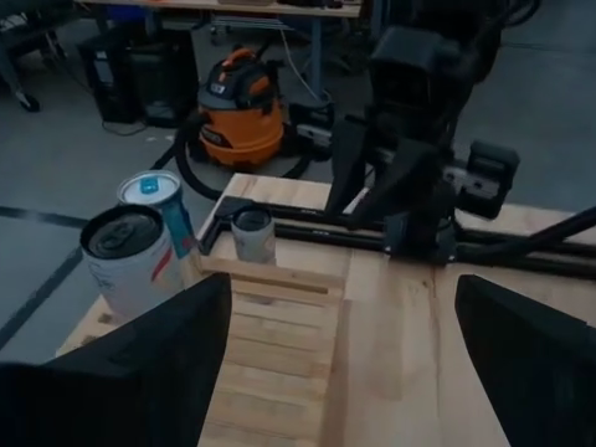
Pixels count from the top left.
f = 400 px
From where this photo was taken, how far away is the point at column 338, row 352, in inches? Approximately 22.3 in.
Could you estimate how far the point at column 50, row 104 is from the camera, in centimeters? Roughly 338.2 cm from the viewpoint.
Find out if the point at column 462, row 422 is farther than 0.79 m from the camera No
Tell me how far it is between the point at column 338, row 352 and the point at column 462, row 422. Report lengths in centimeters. 18.0 cm or so.
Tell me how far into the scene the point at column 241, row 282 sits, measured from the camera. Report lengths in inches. Somewhere near 17.6 in.
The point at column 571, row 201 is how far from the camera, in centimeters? Around 226.1 cm.
